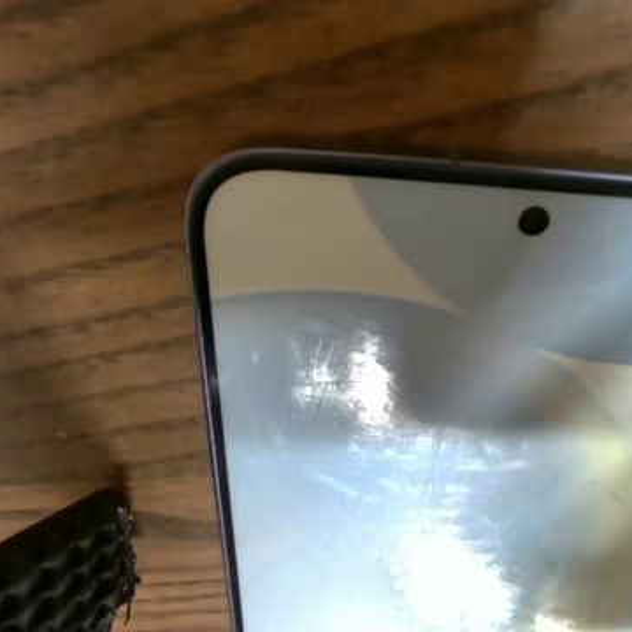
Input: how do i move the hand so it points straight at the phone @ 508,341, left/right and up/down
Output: 16 mm right and 36 mm up, roughly.
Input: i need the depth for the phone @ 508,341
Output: Somewhere near 76 mm.
